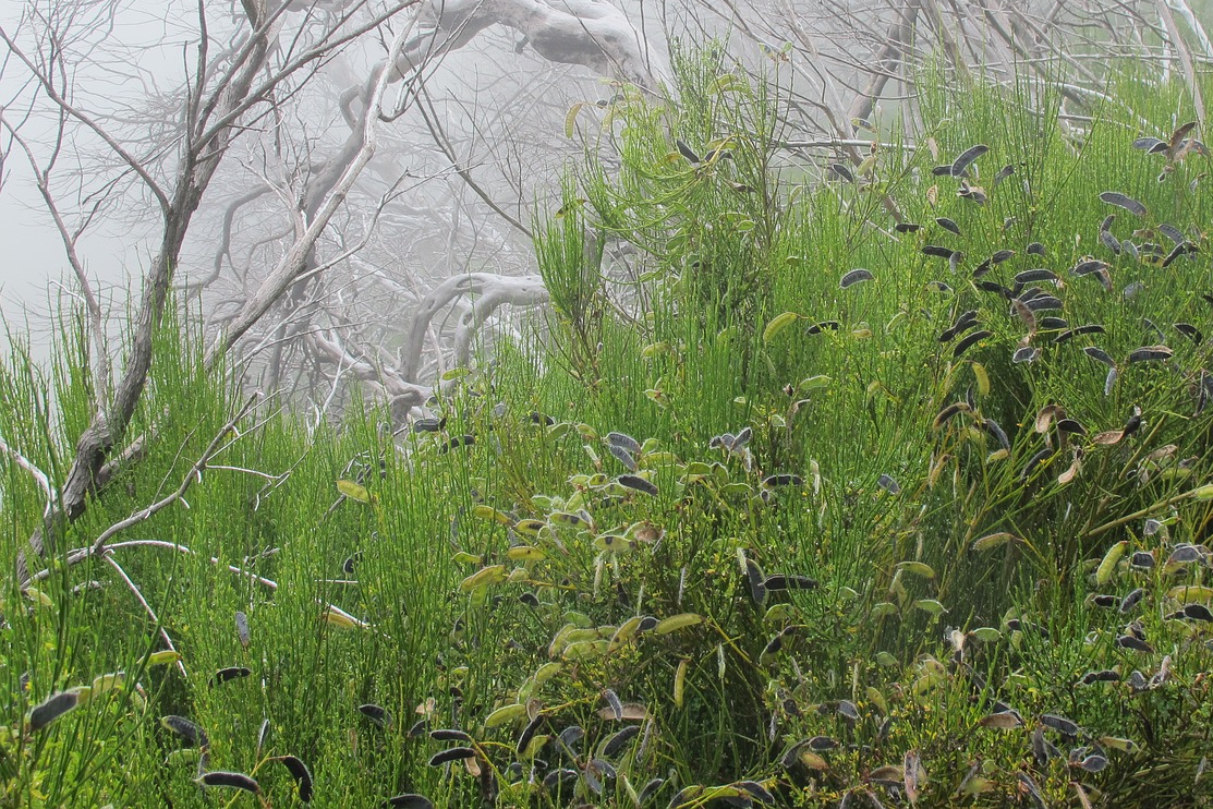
From the viewpoint of this photo, the twig at column 154, row 506 is 105 cm away.
Looking through the camera, the dry stick at column 154, row 544 is about 119 cm away.
The distance from the camera to pixel column 984, row 565 is 131 cm.
Between pixel column 799, row 507 and pixel column 1, row 401, the nearer to the camera turns out to be pixel column 799, row 507.
The distance of the dry stick at column 154, row 544 from the twig at column 154, row 506 is about 17 cm.
In this image, the depth of pixel column 712, row 364 is roughly 116 cm.
